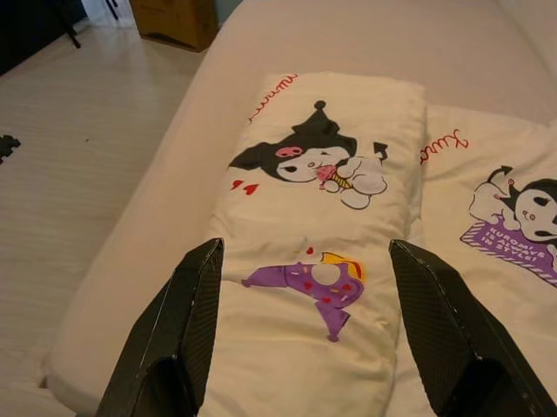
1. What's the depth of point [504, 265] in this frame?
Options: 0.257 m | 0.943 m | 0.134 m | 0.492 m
0.492 m
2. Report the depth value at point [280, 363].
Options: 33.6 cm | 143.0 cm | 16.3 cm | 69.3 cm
33.6 cm
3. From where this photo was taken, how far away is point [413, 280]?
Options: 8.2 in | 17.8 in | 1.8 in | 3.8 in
3.8 in
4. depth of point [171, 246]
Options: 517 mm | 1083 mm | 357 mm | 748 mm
517 mm
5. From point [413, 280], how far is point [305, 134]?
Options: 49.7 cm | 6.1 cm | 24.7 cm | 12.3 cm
49.7 cm
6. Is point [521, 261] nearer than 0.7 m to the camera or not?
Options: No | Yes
Yes
